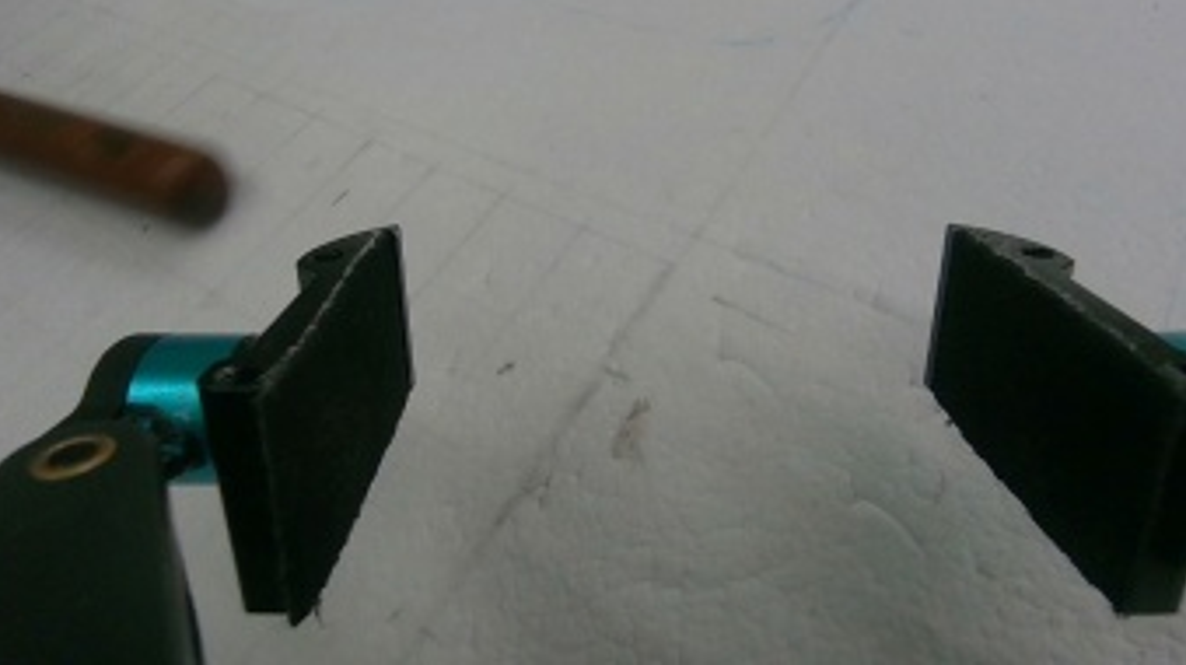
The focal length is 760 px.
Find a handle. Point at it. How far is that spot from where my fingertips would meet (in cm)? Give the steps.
Where the fingertips would meet: at (650, 288), depth ~ 11.2 cm
Handle: at (40, 141), depth ~ 17.3 cm
Ahead = object depth - fingertip depth = 17.3 - 11.2 = 6.1 cm
Right of the fingertips ~ -13.5 cm
Down from the fingertips ~ -3.0 cm
Total distance = sqrt(ahead**2 + right**2 + down**2) = sqrt(6.1**2 + (-13.5)**2 + (-3.0)**2) = 15.1 cm
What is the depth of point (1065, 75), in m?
0.154
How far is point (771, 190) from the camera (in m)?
0.147
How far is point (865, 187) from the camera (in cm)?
14.4
